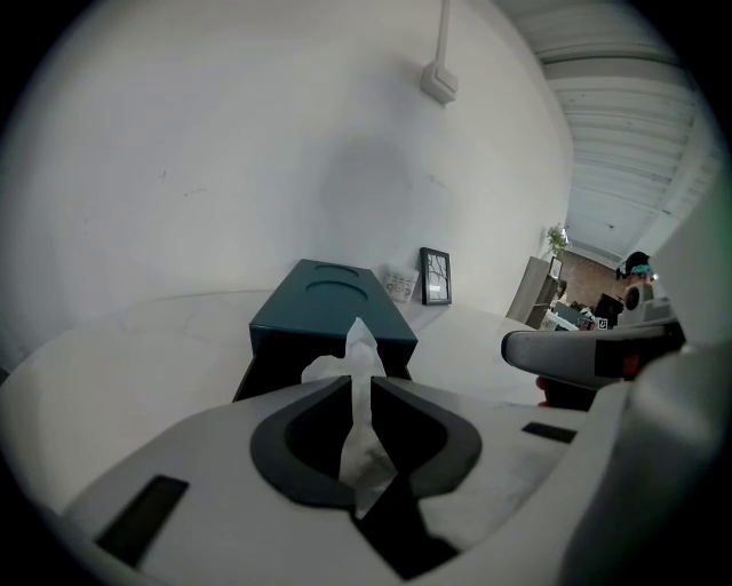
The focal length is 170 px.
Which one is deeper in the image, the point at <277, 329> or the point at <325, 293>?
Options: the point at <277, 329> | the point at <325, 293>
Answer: the point at <325, 293>
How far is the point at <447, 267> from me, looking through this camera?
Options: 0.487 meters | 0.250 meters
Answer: 0.487 meters
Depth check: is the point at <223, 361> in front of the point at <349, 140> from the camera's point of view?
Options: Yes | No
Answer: Yes
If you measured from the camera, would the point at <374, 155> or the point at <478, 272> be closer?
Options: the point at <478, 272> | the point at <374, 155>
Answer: the point at <374, 155>
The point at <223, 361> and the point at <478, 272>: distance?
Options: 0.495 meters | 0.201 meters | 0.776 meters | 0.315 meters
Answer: 0.776 meters
